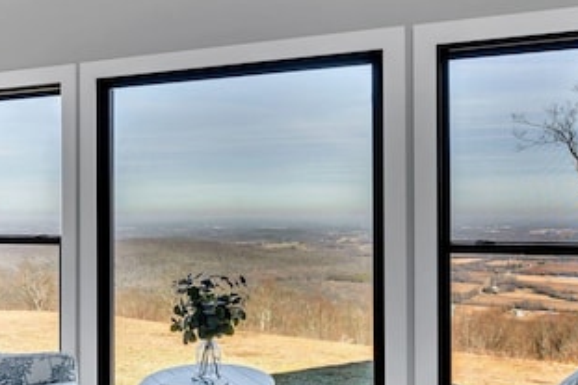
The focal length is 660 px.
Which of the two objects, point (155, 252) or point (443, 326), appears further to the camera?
point (155, 252)

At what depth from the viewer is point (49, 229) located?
3539 millimetres

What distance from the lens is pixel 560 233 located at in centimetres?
270

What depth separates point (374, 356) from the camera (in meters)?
2.93

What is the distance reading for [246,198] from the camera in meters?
3.17

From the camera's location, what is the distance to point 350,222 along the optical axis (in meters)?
2.99

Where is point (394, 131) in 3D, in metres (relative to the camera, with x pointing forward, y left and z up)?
(2.84, -0.44, 0.26)

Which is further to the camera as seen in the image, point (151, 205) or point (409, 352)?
point (151, 205)

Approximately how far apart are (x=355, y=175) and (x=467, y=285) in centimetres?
66

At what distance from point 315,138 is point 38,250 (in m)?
1.67

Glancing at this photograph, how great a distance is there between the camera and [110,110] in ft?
11.1

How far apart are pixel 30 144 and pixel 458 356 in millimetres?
2473

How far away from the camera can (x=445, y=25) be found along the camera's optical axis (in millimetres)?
2773

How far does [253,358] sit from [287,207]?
748 mm

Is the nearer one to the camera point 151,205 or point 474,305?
point 474,305

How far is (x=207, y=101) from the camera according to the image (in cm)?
325

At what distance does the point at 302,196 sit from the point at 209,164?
1.66ft

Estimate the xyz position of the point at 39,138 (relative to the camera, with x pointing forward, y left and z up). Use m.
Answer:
(3.59, 1.37, 0.30)

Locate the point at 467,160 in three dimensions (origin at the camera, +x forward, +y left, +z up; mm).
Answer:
(2820, -737, 129)

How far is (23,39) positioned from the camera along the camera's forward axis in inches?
140

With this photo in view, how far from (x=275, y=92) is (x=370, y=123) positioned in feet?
1.58
